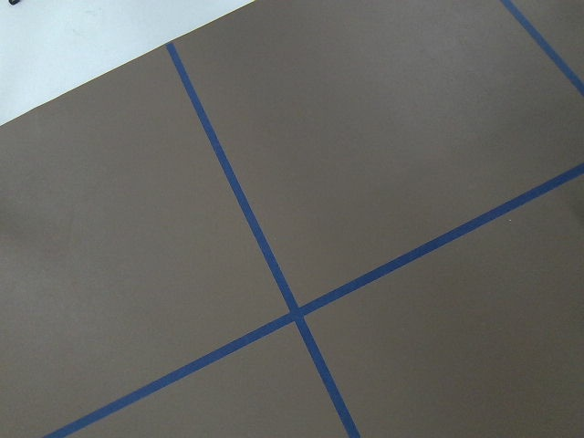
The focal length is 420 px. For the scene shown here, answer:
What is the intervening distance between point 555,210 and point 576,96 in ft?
0.467

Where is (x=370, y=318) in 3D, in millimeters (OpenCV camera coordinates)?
(79, 99, 433)

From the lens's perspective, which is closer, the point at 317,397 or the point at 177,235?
the point at 317,397

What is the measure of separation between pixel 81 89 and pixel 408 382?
53.7cm

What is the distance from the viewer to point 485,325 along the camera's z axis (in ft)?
1.370

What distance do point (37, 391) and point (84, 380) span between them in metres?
0.053

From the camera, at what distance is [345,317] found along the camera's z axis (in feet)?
1.431

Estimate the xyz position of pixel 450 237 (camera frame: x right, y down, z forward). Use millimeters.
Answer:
(166, 17, 448)

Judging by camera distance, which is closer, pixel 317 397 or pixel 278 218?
pixel 317 397

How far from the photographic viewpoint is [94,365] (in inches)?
17.83

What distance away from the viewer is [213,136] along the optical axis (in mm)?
520

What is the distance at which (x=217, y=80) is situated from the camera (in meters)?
0.543

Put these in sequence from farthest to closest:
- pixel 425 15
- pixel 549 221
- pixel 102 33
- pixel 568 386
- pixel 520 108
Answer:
pixel 102 33
pixel 425 15
pixel 520 108
pixel 549 221
pixel 568 386

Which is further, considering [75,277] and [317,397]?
[75,277]

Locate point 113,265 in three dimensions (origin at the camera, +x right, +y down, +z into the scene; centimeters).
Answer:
(-20.4, 5.1, 48.4)

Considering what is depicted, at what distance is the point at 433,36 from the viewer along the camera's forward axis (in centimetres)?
52.3

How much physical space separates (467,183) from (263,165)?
0.753 feet

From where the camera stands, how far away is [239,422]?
419 mm

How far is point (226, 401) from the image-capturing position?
1.396ft

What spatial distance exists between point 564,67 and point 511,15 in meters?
0.092

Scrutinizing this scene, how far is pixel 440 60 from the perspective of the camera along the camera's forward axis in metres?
0.512

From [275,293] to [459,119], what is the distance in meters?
0.288

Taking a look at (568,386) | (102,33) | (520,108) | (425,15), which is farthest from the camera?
(102,33)
